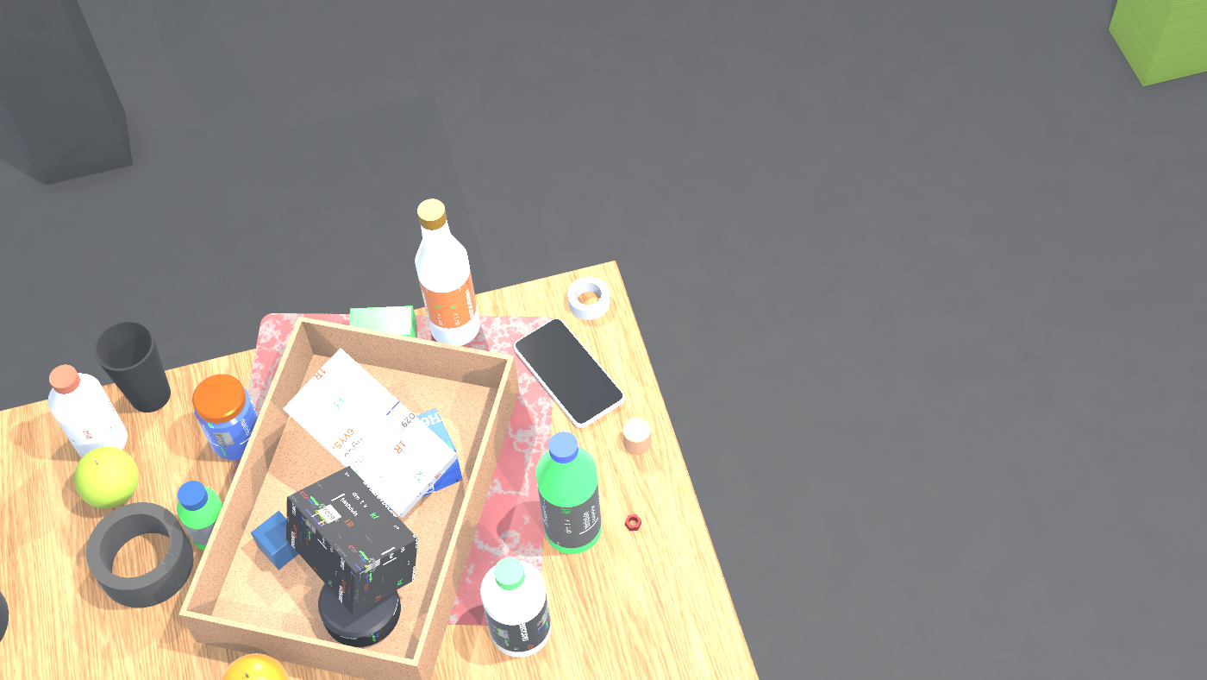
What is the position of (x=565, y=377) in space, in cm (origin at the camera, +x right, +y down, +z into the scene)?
(-4.5, 4.4, 190.9)

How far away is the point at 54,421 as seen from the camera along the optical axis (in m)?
1.912

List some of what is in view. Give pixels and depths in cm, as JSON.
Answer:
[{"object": "cylinder", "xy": [636, 436], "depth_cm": 183.8}, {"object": "cup", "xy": [134, 364], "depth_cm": 190.8}]

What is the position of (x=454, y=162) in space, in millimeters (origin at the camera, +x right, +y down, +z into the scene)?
(-280, -334, 3065)

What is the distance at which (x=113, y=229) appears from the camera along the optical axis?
3010mm

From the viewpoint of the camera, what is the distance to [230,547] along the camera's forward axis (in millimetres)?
1789

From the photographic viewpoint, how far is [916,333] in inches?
111.14

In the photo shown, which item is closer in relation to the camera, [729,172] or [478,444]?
[478,444]

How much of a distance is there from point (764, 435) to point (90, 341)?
1197mm

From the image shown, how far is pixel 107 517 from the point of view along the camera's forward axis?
178.8 cm

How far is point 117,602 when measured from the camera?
5.854 ft

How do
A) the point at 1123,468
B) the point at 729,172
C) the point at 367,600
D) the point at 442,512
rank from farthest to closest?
the point at 729,172 → the point at 1123,468 → the point at 442,512 → the point at 367,600

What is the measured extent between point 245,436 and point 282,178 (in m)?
1.304

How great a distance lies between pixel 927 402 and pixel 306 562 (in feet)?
4.395

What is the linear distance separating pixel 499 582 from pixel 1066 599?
125.3 centimetres

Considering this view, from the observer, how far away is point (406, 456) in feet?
5.747

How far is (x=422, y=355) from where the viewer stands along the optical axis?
1.887 metres

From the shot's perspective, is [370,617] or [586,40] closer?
[370,617]
